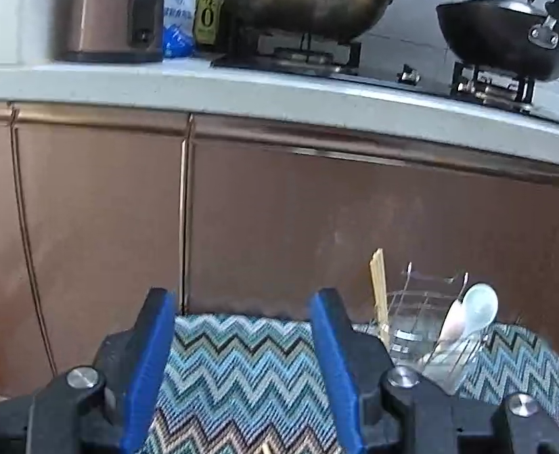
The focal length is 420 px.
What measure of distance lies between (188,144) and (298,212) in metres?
0.17

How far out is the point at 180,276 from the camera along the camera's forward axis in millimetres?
592

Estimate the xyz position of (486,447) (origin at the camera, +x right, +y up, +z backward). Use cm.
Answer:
(4.5, -4.8, -7.2)

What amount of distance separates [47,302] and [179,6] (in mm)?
571

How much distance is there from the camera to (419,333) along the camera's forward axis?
17.37 inches

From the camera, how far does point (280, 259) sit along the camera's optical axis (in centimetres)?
58.0

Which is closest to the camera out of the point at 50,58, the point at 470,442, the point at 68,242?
the point at 470,442

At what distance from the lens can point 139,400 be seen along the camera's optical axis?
3.10 inches

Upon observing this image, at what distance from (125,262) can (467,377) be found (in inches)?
20.62

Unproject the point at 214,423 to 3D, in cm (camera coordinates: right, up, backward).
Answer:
(-7.0, -22.6, -43.2)

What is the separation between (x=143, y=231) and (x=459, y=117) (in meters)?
0.45

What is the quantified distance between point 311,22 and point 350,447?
0.69 metres

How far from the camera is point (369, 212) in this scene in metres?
0.55

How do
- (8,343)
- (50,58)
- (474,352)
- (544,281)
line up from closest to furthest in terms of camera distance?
(474,352) → (50,58) → (544,281) → (8,343)

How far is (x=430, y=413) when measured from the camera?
0.235 ft

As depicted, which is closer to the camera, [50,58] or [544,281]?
[50,58]

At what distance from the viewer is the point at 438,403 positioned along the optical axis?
0.07 m

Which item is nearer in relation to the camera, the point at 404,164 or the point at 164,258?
the point at 404,164

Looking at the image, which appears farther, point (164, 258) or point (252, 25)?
point (252, 25)

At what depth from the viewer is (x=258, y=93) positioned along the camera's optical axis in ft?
1.54

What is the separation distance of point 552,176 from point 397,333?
34.5cm

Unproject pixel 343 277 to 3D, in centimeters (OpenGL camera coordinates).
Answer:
(9.3, -7.3, -59.4)

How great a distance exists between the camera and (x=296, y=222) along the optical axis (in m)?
0.55
